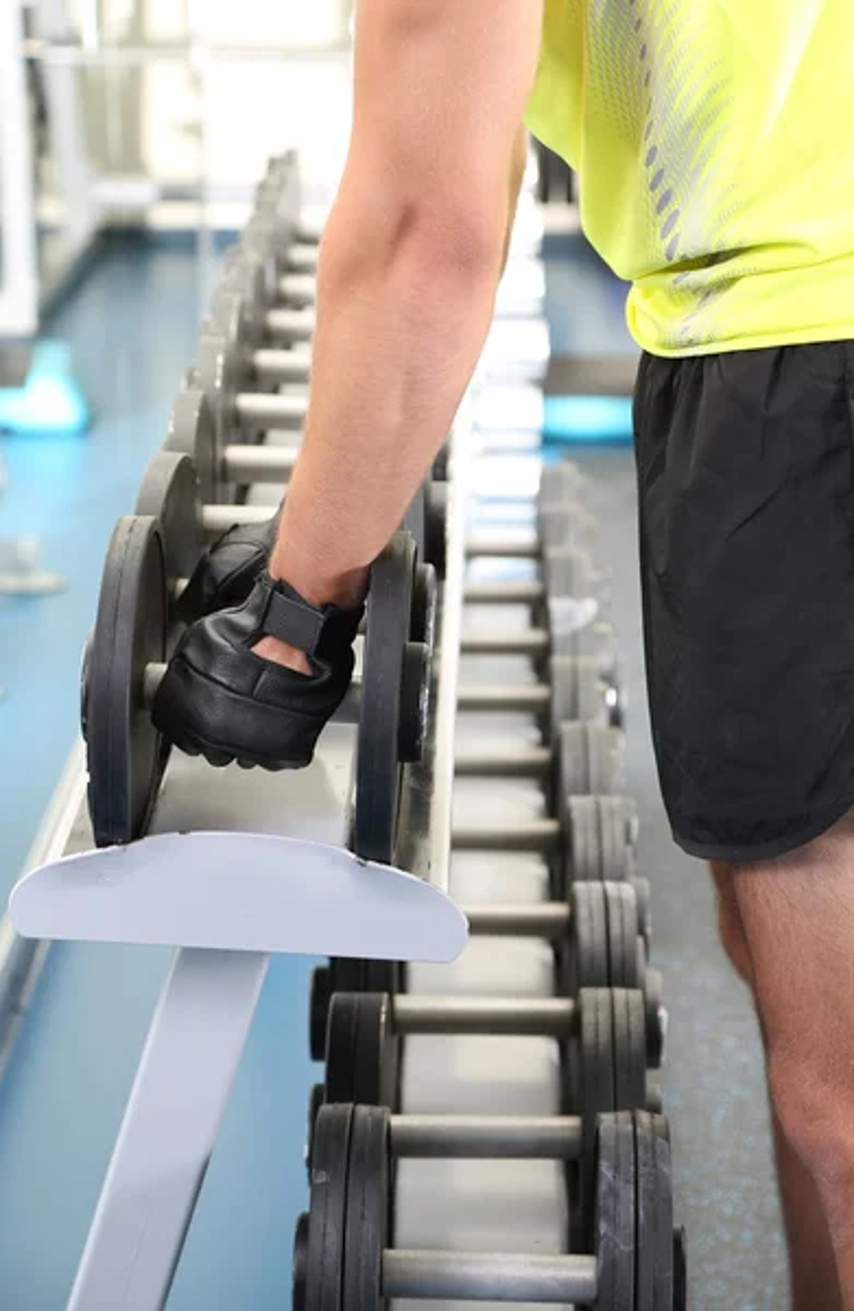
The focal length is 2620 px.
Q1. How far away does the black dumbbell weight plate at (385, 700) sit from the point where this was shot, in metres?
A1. 1.691 metres

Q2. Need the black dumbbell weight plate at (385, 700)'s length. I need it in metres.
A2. 0.210 metres

